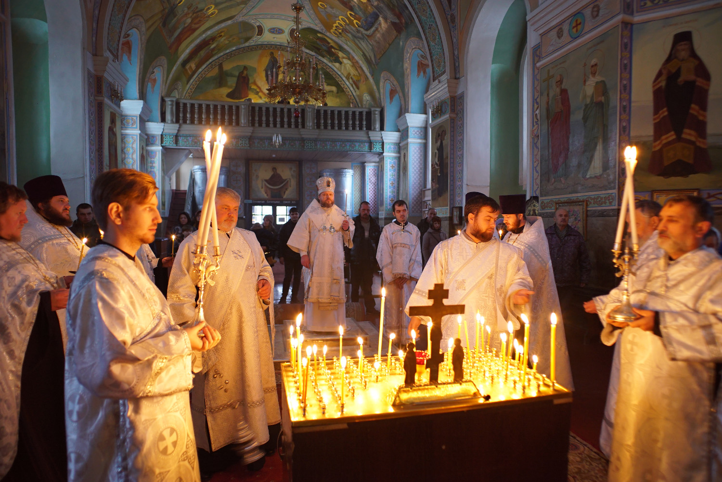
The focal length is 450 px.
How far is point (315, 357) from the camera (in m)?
2.109
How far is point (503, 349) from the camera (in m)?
2.131
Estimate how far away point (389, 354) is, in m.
2.146
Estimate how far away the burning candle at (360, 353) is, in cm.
196.1
